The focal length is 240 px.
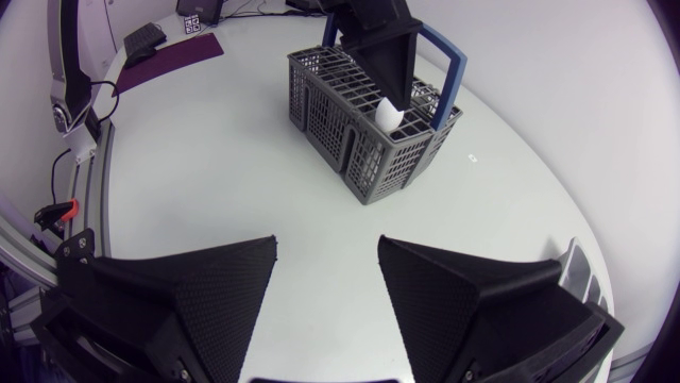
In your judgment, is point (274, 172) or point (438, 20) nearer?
point (274, 172)

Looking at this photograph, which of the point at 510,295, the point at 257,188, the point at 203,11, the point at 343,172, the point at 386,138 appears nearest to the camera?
the point at 510,295

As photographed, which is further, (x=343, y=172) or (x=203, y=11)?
(x=203, y=11)

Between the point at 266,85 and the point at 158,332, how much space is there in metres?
0.497

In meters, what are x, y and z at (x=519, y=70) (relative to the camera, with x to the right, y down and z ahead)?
(0.489, -0.281, 0.435)

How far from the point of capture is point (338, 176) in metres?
0.342

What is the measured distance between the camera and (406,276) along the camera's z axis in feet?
0.269

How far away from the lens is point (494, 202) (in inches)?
13.69

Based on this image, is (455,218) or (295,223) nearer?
(295,223)

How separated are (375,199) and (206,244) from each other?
0.221 meters

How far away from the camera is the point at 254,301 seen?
9.1cm

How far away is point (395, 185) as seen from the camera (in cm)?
31.5

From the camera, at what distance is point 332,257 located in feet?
0.882

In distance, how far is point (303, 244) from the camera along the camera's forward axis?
0.275m

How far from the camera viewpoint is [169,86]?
44.7 cm

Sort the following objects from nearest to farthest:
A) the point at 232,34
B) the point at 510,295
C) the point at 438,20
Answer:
the point at 510,295
the point at 438,20
the point at 232,34

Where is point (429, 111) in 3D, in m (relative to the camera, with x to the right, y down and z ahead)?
(0.118, -0.081, 0.262)

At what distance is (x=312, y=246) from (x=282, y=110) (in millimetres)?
258

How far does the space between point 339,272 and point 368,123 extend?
0.165 m

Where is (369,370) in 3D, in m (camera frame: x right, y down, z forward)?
(0.041, 0.200, 0.192)

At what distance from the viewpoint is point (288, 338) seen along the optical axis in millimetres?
207

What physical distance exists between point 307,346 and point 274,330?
0.124 feet

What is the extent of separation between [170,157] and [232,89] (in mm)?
201
